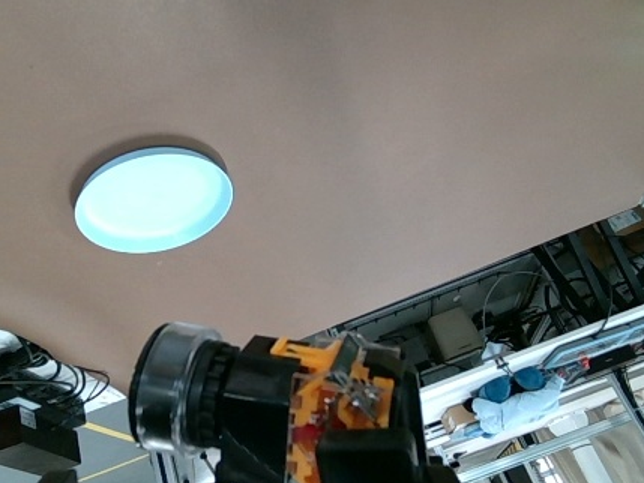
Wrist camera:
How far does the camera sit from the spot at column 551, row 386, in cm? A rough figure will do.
232

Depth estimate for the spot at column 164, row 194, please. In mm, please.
689

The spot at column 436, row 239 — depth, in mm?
1050

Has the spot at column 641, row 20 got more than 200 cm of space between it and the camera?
No

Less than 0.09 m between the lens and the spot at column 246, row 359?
No

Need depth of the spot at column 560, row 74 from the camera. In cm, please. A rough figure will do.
76

